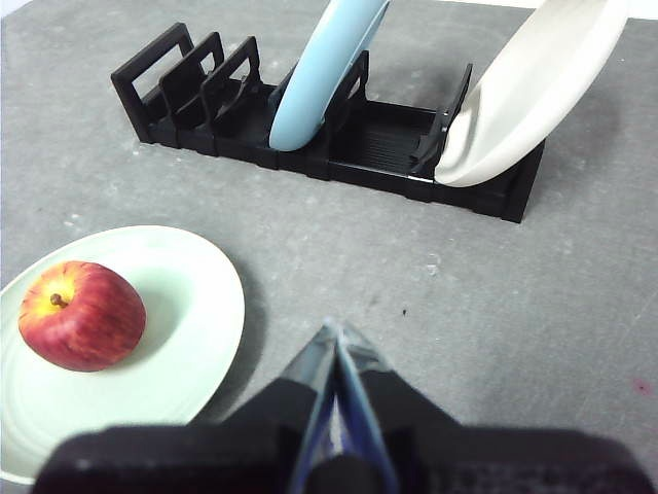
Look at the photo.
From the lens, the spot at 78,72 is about 614 millimeters away.
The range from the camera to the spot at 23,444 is 289 millimeters.
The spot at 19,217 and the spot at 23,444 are 239 millimeters apart.
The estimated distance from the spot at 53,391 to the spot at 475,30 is 610 millimeters.
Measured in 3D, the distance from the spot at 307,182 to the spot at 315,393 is 368 millimeters.
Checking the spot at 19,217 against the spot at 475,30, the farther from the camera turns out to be the spot at 475,30.
